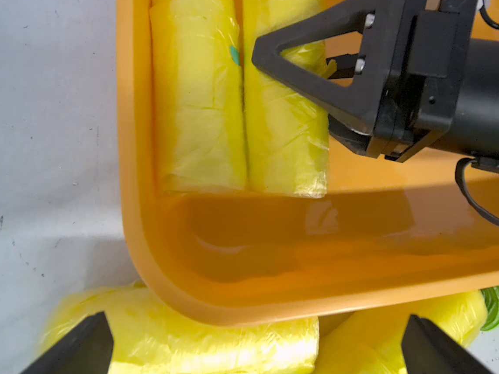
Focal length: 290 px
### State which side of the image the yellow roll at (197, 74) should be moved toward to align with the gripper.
right

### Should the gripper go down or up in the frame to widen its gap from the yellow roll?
down

